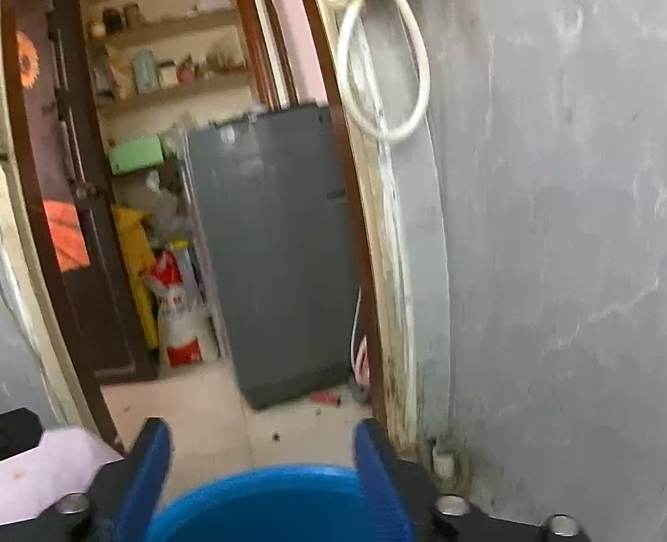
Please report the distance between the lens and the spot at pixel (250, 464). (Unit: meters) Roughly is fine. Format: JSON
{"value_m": 0.95}
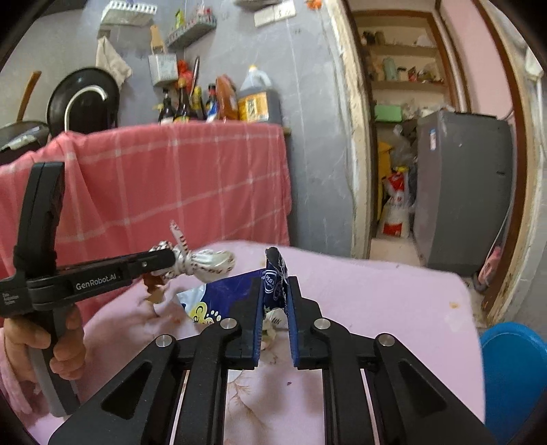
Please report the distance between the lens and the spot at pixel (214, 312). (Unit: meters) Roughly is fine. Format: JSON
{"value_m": 0.16}
